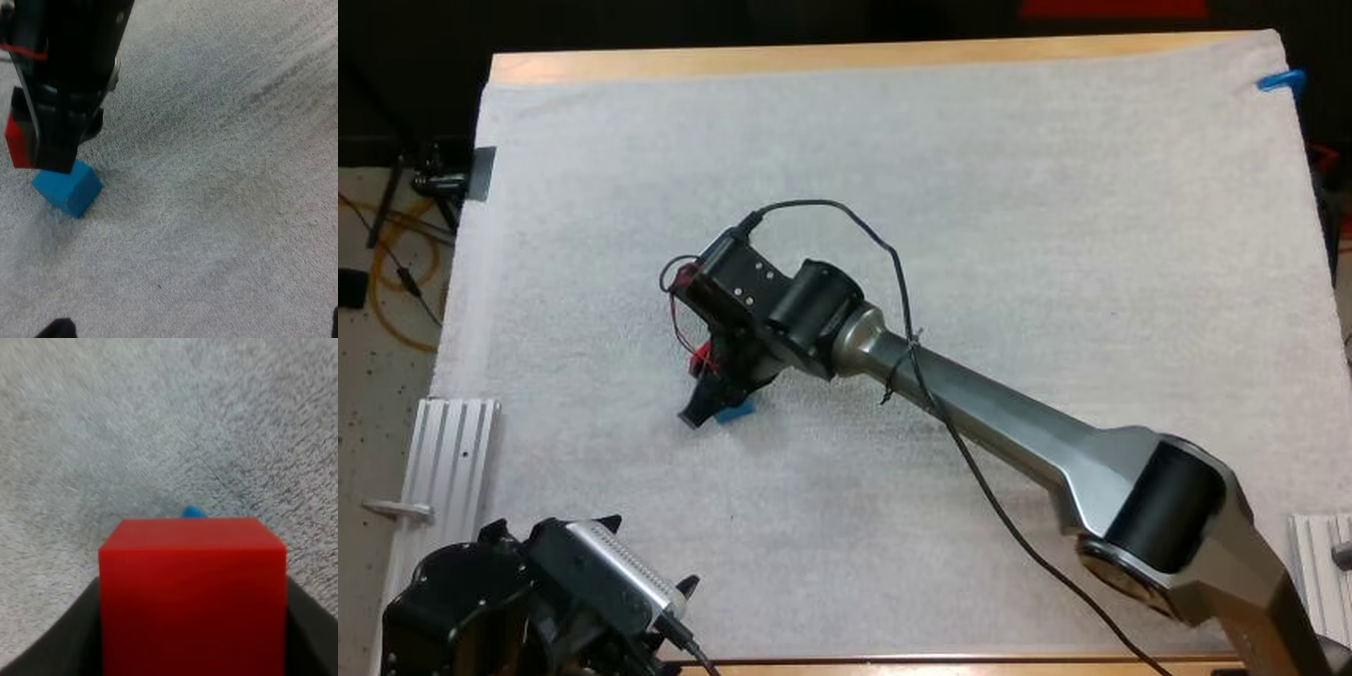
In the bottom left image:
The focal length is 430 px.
depth order the red cube at (192, 585) vs the blue cube at (192, 511) - farther - The blue cube.
depth order the spot at (260, 545) vs the spot at (330, 517) - farther - The spot at (330, 517).
the spot at (325, 579) depth estimate - 19.1 cm.
sensor-to-spot at (300, 571) distance - 19.2 cm.
estimated depth of the spot at (247, 404) - 20.2 cm.
the spot at (230, 464) camera depth - 20.1 cm.
lens-to-spot at (150, 405) distance - 21.0 cm.
